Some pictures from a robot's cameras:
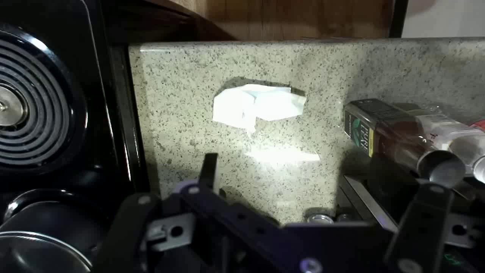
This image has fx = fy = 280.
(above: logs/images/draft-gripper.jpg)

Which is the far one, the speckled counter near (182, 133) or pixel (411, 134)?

the speckled counter near (182, 133)

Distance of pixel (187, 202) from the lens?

10.9 centimetres

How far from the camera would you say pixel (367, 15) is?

122.4 centimetres

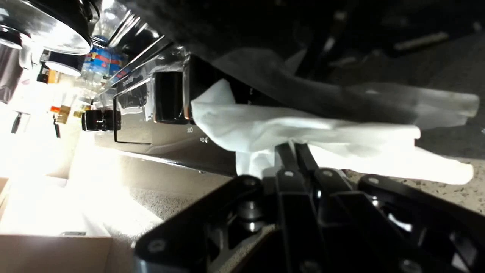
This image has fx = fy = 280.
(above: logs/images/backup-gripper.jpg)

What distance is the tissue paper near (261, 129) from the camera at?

17.7 centimetres

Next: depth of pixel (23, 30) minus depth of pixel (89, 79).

-39.8 centimetres

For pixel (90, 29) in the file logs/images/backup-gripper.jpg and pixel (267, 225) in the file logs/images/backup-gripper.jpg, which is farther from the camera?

pixel (90, 29) in the file logs/images/backup-gripper.jpg

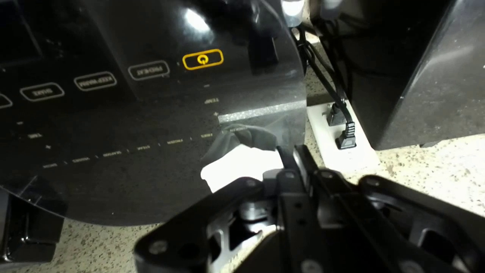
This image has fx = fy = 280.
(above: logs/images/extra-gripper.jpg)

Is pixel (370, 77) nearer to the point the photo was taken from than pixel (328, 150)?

yes

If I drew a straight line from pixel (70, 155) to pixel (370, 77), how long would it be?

28.6 centimetres

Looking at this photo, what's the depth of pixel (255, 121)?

21.0 centimetres

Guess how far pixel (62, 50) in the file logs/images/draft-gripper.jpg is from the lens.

38.3 centimetres

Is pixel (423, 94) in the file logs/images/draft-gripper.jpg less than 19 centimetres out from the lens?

no

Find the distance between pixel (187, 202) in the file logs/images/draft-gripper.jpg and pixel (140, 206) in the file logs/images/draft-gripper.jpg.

1.7 centimetres

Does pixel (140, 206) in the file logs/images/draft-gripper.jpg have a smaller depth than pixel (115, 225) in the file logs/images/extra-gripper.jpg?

yes

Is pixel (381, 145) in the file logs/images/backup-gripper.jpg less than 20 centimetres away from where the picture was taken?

yes

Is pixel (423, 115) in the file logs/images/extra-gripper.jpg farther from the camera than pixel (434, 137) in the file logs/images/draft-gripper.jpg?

no

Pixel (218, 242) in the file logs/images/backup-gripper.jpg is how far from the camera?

10.4 centimetres

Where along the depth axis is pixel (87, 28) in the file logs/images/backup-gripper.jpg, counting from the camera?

61.5 centimetres

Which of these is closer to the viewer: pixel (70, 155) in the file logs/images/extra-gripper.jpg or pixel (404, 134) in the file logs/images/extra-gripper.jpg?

pixel (70, 155) in the file logs/images/extra-gripper.jpg

